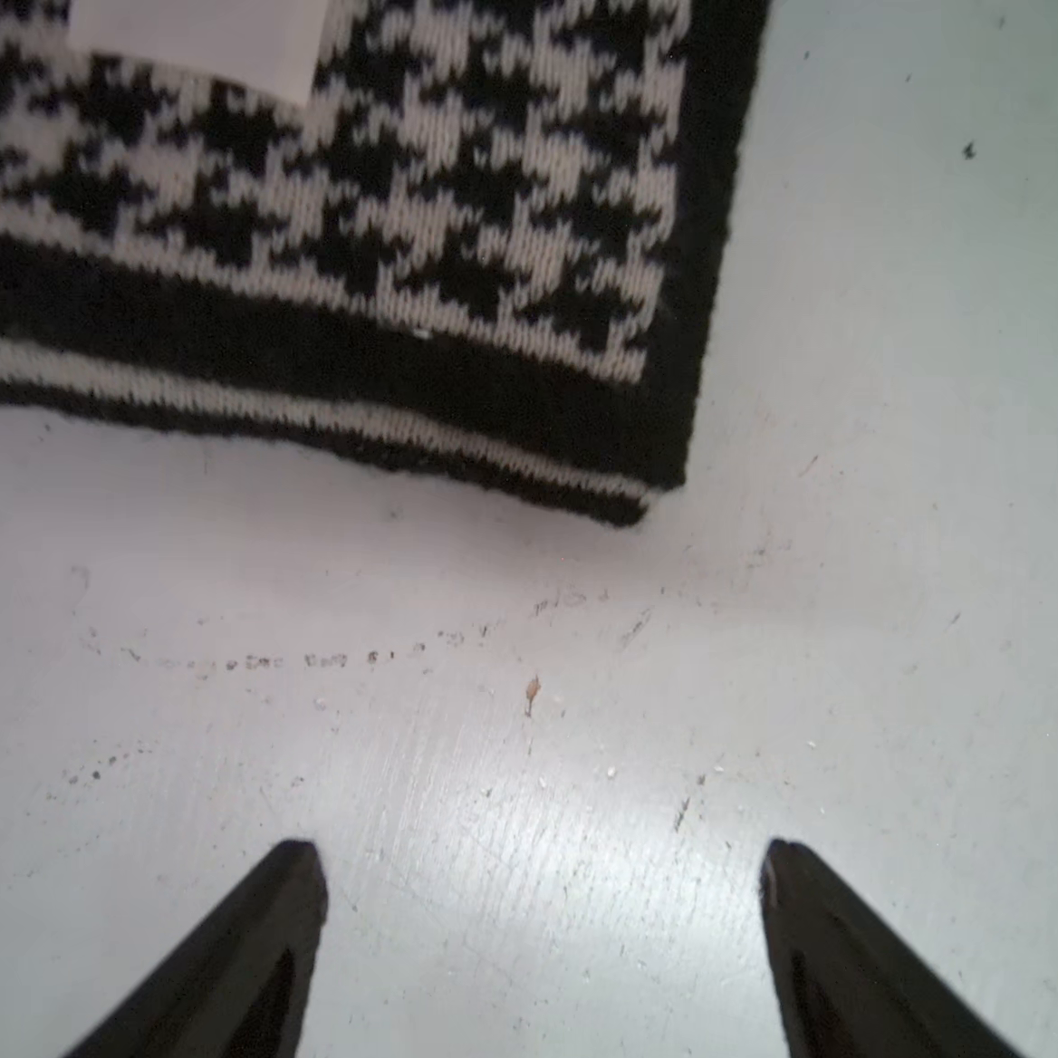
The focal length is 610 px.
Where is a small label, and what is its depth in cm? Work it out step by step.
Position in the image: (254, 43)
Edge pixels: (109, 52), (318, 52)
Apparent span = 318 - 109 = 209 px
True span: about 4.1 cm
Depth = focal length * true span / apparent span = 610 * 4.1 / 209 = 12.0 cm
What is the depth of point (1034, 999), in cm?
18.9
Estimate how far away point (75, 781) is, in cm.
17.4
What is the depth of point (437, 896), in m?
0.18
